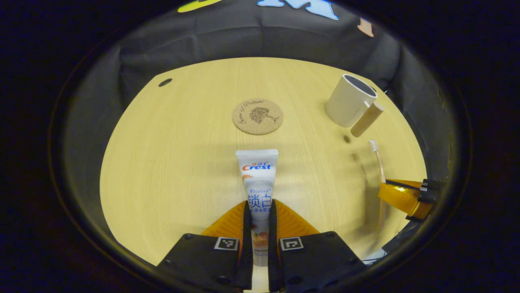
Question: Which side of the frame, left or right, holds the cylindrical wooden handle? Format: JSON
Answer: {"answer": "right"}

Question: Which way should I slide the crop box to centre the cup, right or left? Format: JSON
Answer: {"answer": "right"}

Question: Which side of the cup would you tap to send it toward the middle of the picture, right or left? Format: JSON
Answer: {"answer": "right"}

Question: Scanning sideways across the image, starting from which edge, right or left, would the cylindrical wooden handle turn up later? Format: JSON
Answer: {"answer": "left"}

